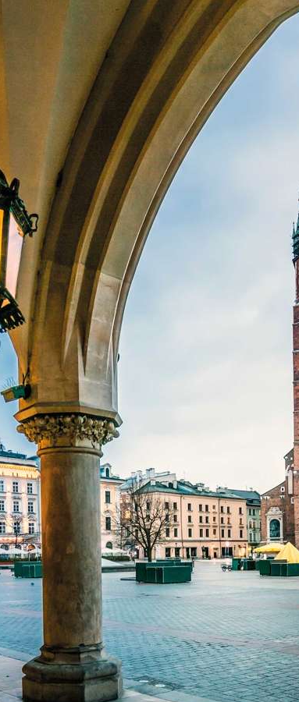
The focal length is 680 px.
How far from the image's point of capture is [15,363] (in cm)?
764

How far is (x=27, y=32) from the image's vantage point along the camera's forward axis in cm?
483

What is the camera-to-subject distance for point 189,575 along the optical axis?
2680 centimetres

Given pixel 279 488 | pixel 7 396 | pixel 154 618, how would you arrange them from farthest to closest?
pixel 279 488
pixel 154 618
pixel 7 396

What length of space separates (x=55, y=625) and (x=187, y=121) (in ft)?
15.5

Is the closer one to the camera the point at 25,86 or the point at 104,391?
the point at 25,86

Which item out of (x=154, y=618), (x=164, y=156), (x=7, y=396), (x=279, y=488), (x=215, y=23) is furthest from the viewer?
(x=279, y=488)

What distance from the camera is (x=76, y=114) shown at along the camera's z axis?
5858 millimetres

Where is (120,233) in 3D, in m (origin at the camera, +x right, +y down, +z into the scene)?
(-0.27, -1.09, 6.39)

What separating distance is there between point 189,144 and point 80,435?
292 cm

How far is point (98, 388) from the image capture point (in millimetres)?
6893

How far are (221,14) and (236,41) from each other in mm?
276

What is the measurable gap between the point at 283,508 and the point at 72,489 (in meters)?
61.5

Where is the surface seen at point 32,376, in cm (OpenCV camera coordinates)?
(-117, 25, 685)

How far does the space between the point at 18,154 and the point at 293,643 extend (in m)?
8.67

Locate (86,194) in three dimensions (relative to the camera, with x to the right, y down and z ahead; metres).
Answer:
(-0.57, -1.42, 6.23)

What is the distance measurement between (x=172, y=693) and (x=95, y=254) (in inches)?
178

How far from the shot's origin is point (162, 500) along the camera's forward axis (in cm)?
7382

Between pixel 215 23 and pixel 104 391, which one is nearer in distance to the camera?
pixel 215 23

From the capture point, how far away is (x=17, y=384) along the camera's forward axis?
7067mm

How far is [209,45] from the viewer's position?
197 inches

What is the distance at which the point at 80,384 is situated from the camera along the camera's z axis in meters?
6.69

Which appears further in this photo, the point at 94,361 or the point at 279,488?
the point at 279,488
